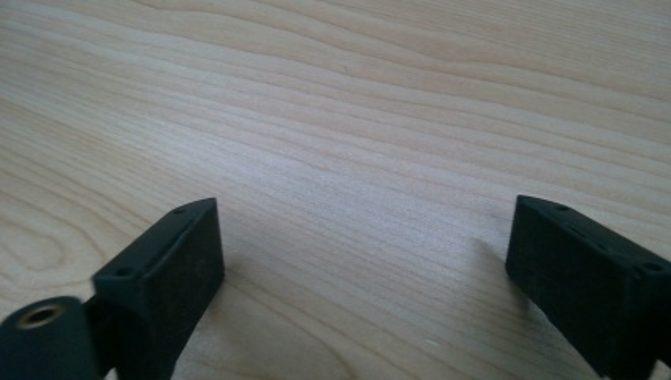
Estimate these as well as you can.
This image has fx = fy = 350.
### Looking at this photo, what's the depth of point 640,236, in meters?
Point 640,236 sits about 0.107 meters away.

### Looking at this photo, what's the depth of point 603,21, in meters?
Point 603,21 sits about 0.155 meters away.

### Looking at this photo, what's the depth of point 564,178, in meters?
Point 564,178 sits about 0.116 meters away.

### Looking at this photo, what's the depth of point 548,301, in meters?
Point 548,301 sits about 0.075 meters away.

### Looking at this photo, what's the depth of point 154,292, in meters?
Point 154,292 sits about 0.058 meters away.

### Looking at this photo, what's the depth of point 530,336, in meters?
Point 530,336 sits about 0.093 meters away.

